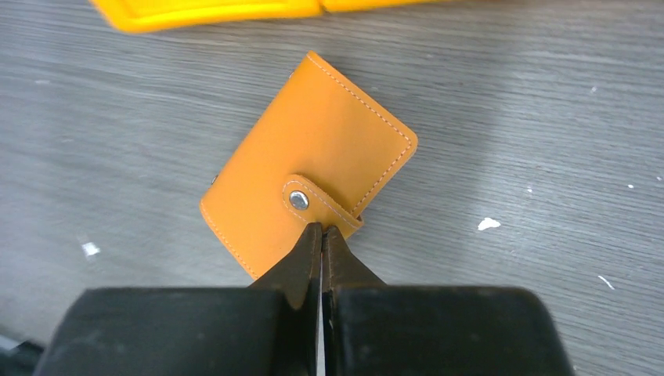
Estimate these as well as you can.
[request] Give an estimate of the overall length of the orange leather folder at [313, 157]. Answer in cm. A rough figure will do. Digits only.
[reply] 10
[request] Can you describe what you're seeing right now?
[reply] My black gripper is over an orange leather-like folder with a snap strap, lying on a grey wood-grain surface, with part of a yellow object at the top edge.
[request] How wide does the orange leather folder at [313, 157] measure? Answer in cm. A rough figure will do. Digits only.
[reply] 7
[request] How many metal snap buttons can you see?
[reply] Just one
